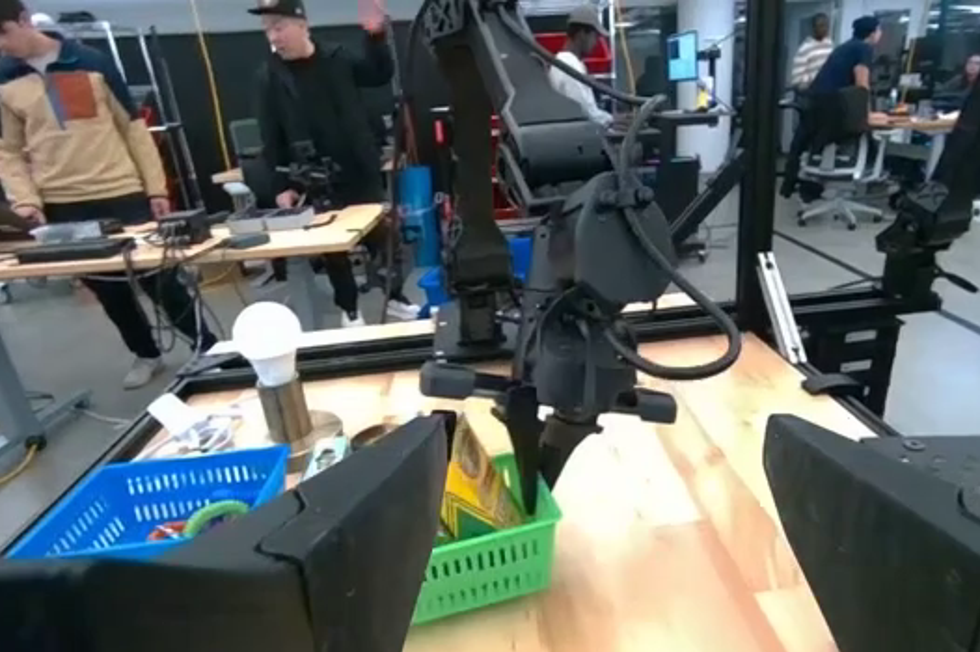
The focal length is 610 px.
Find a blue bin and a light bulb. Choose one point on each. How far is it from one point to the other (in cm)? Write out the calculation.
Blue bin: at (138, 494), depth ~ 49.0 cm
Light bulb: at (267, 328), depth ~ 54.6 cm
Difference in the image plane ~ 15.9 cm
Depth difference = 54.6 - 49.0 = 5.6 cm
Straight-line distance = sqrt(difference in the image plane**2 + depth difference**2) = sqrt(15.9**2 + 5.6**2) = 16.9 cm
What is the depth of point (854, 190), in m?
4.26
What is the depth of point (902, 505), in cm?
7.1
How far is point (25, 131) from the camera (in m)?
2.16
